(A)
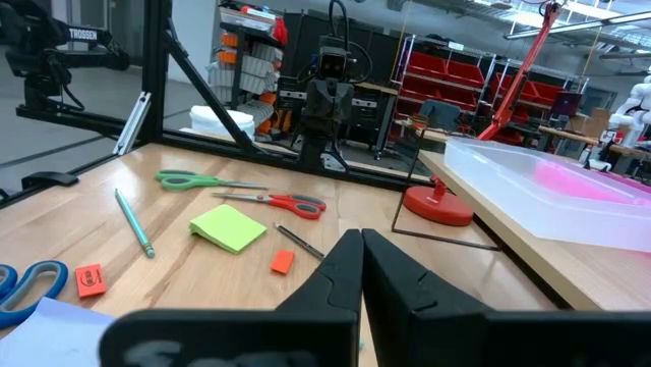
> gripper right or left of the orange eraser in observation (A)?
right
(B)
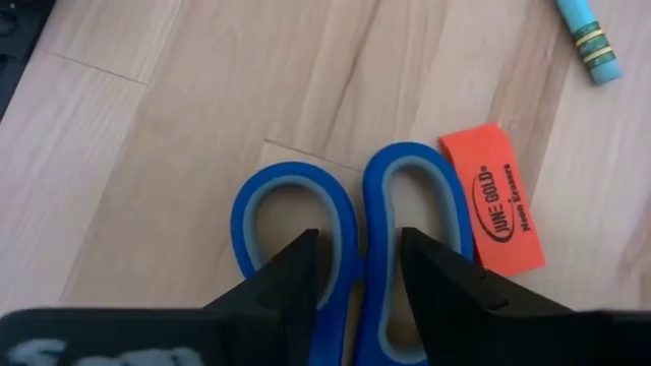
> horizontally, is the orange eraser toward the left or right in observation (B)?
right
